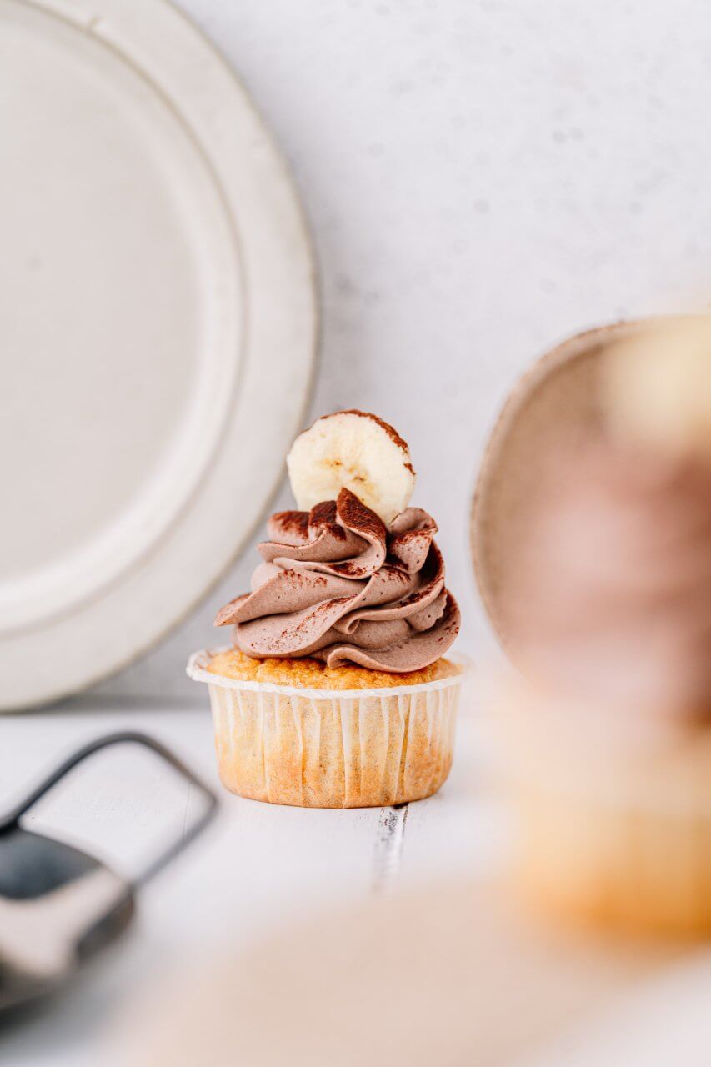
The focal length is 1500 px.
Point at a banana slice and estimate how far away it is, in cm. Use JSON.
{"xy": [352, 463], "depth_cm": 39.3}
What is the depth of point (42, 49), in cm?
45.4
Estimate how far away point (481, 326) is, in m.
0.46
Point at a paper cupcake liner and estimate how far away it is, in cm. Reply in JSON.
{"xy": [331, 739], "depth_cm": 37.5}
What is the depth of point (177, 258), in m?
0.46
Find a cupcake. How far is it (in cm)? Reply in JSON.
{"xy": [338, 635], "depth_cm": 37.7}
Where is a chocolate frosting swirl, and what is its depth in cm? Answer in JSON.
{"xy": [347, 589], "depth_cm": 37.8}
